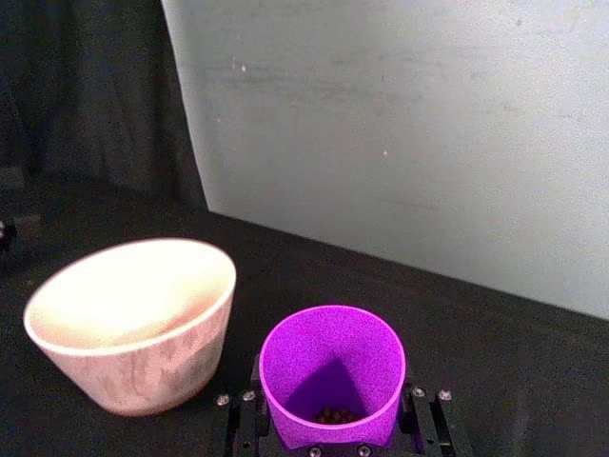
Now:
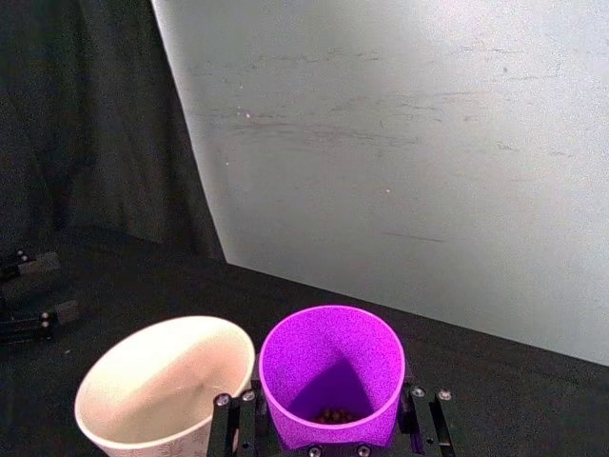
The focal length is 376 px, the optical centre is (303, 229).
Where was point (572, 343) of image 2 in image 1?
hidden
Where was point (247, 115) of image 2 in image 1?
[243, 68]
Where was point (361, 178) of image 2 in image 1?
[358, 139]
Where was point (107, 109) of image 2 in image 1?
[92, 49]
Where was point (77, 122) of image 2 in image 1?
[59, 60]
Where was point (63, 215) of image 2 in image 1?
[39, 161]
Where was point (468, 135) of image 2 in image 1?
[474, 95]
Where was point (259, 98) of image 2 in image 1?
[256, 49]
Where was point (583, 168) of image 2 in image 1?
[591, 133]
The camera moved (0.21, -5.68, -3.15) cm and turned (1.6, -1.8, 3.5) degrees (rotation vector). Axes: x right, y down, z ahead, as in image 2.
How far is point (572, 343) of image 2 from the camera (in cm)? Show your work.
Same point in image 1: hidden, so can't triangulate
Depth by eye ≈ 66.4 cm
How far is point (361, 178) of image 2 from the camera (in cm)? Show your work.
Same point in image 1: (358, 139)
Lens distortion: small
With the camera's turn undone = (358, 139) rotated by (-1.6, 1.8, -3.5) degrees = (364, 146)
Disparity in y = 146 - 178 = -32 px
Pixels from centre = 146 - 229 = -83 px
Depth = (focal length × move down - pixels from centre × move ahead) / disparity = (376 × (-5.68) - (-83) × (-3.15)) / (-32) = (-2135.68 - 261.45) / (-32) = -2397.13 / (-32) = 74.9 cm
